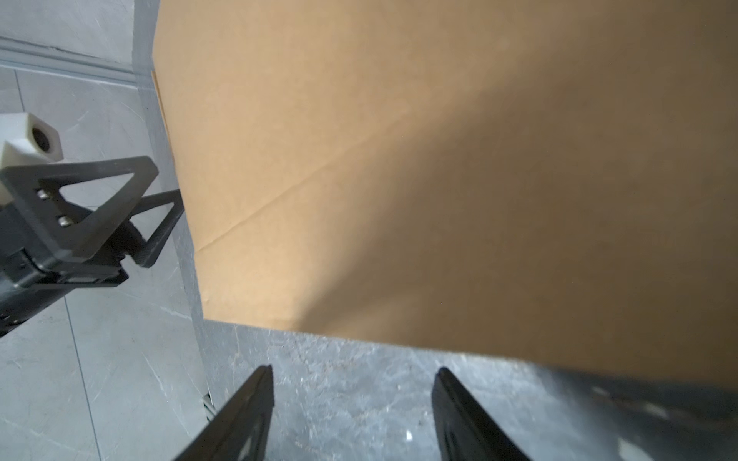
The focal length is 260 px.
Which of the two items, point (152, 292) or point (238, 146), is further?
point (152, 292)

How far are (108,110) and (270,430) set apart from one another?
0.71 meters

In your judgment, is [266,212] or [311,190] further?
[266,212]

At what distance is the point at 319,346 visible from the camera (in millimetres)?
201

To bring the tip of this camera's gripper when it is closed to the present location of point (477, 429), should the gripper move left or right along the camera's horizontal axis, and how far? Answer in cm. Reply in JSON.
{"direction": "right", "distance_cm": 3.3}

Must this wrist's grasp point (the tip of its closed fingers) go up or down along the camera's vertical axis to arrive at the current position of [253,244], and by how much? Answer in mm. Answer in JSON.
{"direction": "up", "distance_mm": 45}

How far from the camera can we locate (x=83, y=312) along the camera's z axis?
0.50 m

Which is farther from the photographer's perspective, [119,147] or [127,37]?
[119,147]

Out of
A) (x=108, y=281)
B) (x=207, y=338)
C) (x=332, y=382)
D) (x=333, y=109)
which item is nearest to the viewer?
(x=333, y=109)

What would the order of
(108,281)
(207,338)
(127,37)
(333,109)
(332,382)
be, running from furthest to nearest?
(127,37), (207,338), (108,281), (332,382), (333,109)

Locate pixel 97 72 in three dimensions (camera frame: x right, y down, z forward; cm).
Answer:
(-55.9, -32.8, 56.3)

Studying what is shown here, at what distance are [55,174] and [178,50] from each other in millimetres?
118

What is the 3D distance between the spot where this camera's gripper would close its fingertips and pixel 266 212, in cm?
6.9

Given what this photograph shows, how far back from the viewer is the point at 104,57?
0.56 m

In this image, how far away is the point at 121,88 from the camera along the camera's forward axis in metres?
0.60

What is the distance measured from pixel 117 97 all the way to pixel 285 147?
2.519ft

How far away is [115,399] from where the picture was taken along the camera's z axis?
508mm

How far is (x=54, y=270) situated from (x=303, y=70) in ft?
0.69

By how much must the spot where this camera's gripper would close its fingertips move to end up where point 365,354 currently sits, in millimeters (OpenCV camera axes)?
(8, 23, 70)

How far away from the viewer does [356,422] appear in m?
0.18

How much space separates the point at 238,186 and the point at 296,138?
53 mm

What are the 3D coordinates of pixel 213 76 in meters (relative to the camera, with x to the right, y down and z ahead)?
(-0.069, -0.072, 0.127)

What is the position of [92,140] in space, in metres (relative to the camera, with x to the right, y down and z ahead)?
(-0.559, -0.185, 0.553)

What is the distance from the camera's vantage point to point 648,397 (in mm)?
76

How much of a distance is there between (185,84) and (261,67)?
97 millimetres

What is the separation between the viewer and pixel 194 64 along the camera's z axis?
14.3 cm

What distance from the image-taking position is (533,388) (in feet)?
0.32
